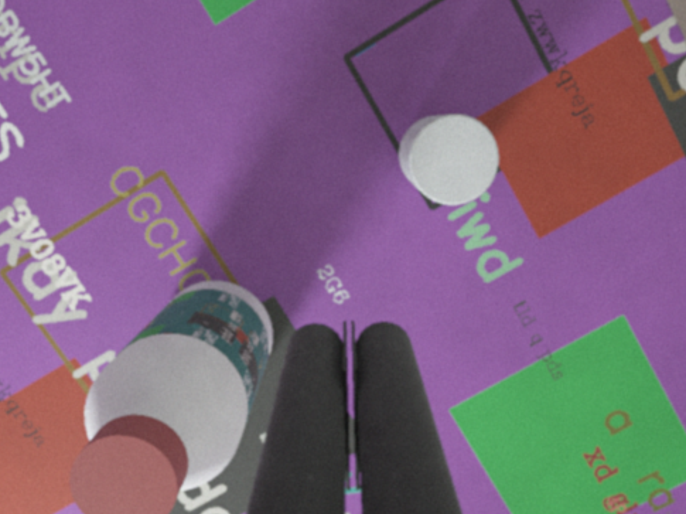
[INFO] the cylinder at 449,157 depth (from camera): 0.237 m
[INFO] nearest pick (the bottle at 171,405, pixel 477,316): The bottle at 171,405
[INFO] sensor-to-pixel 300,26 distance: 0.276 m
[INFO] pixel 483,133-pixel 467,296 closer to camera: Pixel 483,133
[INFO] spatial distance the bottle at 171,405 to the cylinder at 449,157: 0.129 m
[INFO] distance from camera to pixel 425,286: 0.299 m
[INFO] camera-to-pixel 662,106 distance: 0.281 m
